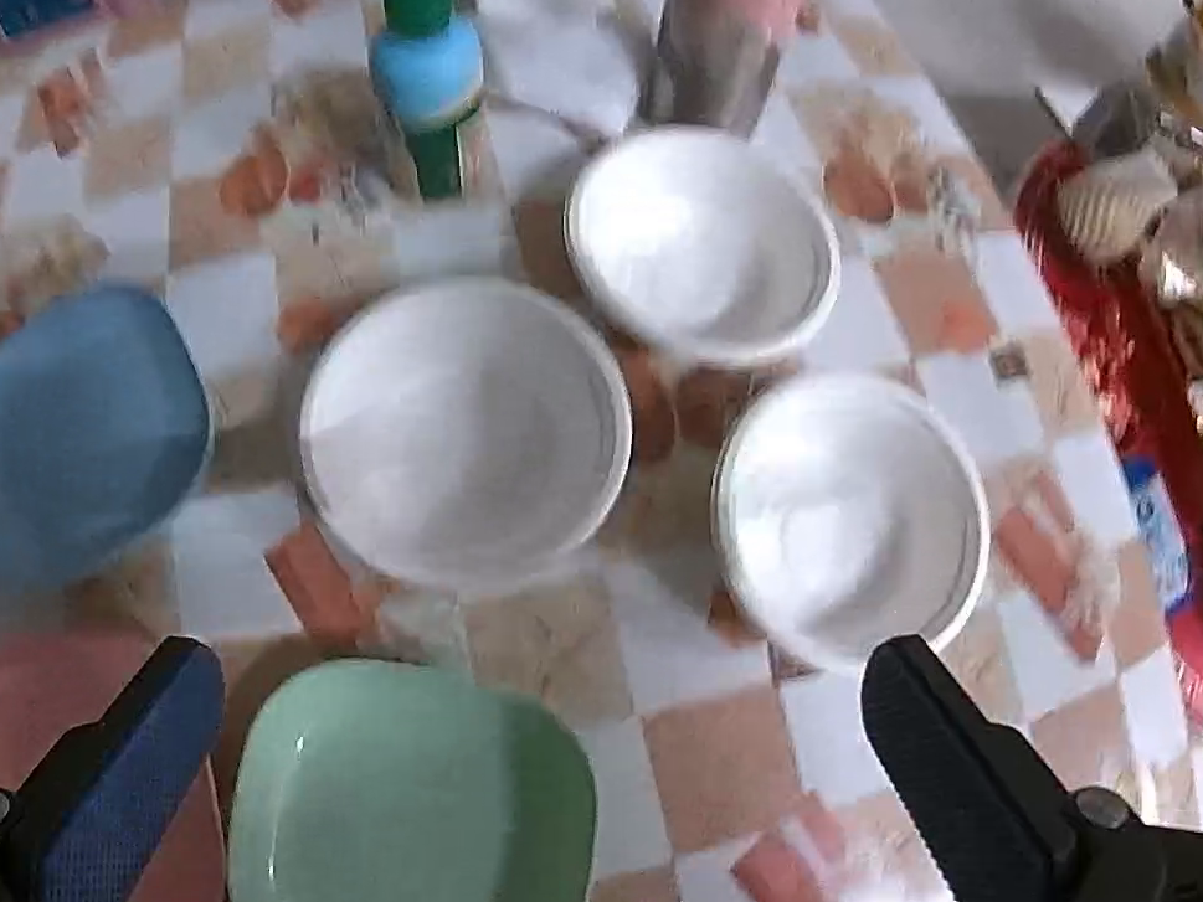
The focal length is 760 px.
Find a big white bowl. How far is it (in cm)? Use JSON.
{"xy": [466, 434], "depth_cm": 34.1}
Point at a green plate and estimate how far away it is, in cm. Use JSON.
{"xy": [410, 826], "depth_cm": 28.1}
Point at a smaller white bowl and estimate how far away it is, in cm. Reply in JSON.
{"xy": [693, 238], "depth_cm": 38.8}
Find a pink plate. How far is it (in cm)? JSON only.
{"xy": [37, 686], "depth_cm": 27.3}
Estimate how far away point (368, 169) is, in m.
0.398
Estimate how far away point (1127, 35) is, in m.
1.419
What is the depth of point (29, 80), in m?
0.420
